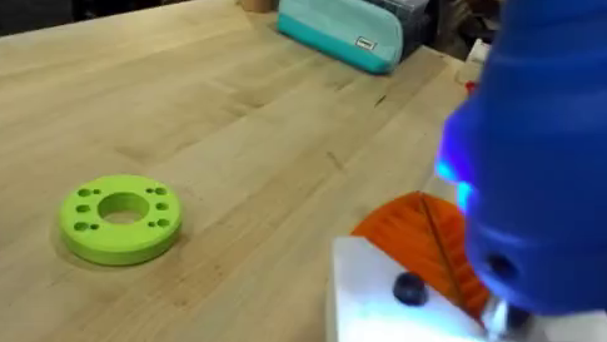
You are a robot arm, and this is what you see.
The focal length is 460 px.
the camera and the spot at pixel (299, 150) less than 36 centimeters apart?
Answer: nope
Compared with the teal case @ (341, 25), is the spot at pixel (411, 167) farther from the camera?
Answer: nope
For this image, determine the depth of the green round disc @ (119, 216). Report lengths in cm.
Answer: 36.1 centimeters
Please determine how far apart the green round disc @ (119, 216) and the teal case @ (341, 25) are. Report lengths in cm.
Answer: 47.2 centimeters
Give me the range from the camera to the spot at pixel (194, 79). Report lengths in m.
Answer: 0.570 meters
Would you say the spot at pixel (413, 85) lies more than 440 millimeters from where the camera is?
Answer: yep
